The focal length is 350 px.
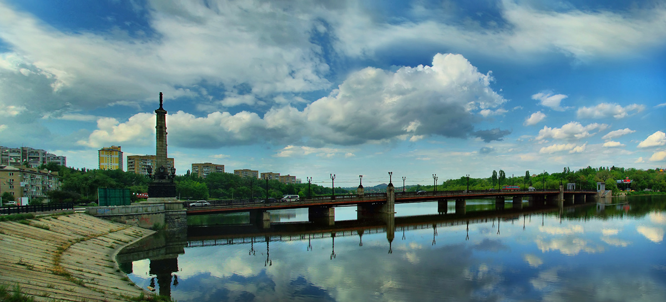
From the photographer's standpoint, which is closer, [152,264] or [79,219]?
[152,264]

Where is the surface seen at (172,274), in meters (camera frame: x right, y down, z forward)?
(-11.80, 9.05, 25.89)

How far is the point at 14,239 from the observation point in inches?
900

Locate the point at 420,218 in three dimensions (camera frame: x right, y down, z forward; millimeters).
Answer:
(17515, 13371, 70188)

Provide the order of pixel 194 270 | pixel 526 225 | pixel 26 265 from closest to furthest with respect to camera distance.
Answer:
pixel 26 265 → pixel 194 270 → pixel 526 225

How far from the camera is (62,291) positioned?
14.2 metres

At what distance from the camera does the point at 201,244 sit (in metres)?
37.7

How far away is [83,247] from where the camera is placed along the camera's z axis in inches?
1059

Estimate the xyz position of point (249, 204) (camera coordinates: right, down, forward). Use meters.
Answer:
(-12.37, 7.97, 52.19)

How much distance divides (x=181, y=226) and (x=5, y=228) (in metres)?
19.1

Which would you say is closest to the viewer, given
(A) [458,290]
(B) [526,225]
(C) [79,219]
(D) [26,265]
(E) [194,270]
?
(D) [26,265]

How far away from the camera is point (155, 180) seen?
44719 mm

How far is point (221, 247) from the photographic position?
36.2 meters

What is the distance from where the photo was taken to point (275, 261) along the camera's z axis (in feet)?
98.0

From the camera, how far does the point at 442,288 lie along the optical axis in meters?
21.9

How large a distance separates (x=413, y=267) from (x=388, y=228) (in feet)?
81.5

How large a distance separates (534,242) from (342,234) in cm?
2246

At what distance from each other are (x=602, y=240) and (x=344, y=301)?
36.5 metres

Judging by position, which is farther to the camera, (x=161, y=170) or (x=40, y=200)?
(x=40, y=200)

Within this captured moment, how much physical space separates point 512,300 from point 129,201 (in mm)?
44605

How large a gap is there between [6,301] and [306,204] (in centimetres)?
4593

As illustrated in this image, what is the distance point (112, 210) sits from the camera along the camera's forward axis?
38938 mm

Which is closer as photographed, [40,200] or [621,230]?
[621,230]
